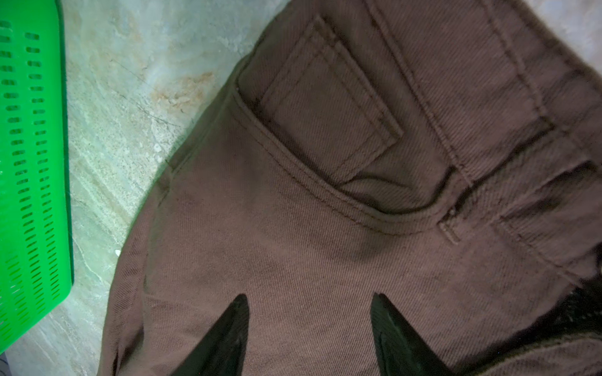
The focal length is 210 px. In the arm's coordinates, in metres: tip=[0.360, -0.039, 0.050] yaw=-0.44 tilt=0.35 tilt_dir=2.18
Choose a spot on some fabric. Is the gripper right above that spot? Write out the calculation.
Fabric: pixel (293, 228)
Going straight down, the gripper lands at: (325, 256)
Offset right in the image: about -0.020 m
Offset up in the image: about 0.015 m
Image right, in the arm's axes = (cos(yaw), sin(yaw)) = (cos(-0.44), sin(-0.44)) = (0.905, -0.426)
Image up, in the arm's axes = (-sin(yaw), cos(yaw)) = (0.426, 0.905)
Move = offset right * image right + offset up * image up = -0.020 * (0.905, -0.426) + 0.015 * (0.426, 0.905) = (-0.012, 0.022) m
New position = tip + move = (0.360, -0.039) + (-0.012, 0.022) = (0.348, -0.017) m
Distance to move = sqrt((-0.012)^2 + 0.022^2) = 0.025 m
Lined up (within 0.02 m)? 0.025 >= 0.02, so no
